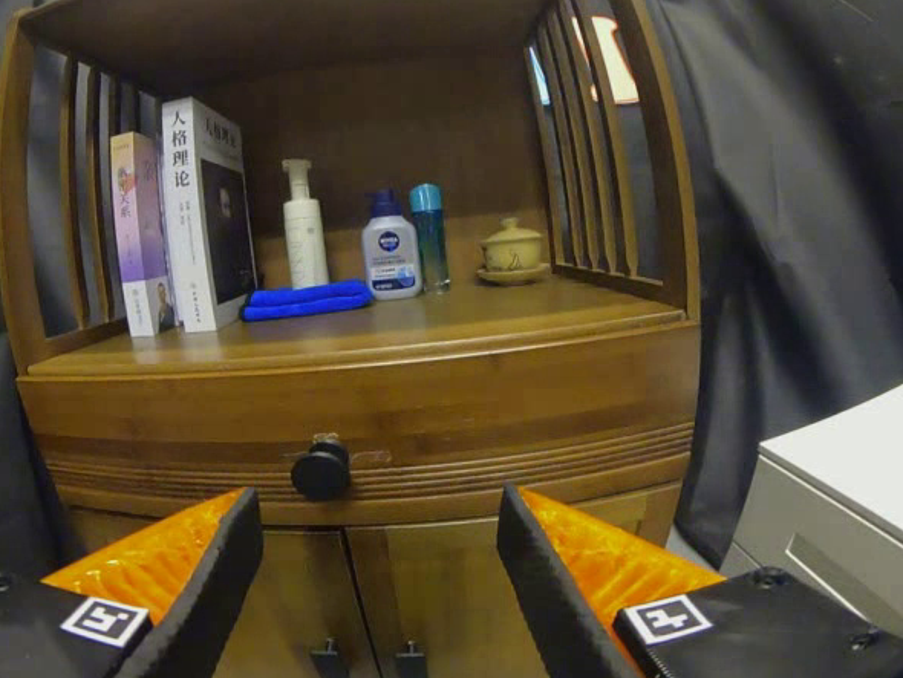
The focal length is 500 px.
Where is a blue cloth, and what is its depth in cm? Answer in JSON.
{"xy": [346, 296], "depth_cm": 51.7}
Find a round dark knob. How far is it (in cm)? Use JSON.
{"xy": [319, 472], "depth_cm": 29.9}
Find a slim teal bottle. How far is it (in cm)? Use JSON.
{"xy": [427, 204], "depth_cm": 56.5}
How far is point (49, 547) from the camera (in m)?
0.707
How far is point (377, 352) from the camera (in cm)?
32.7
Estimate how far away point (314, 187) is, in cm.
66.3
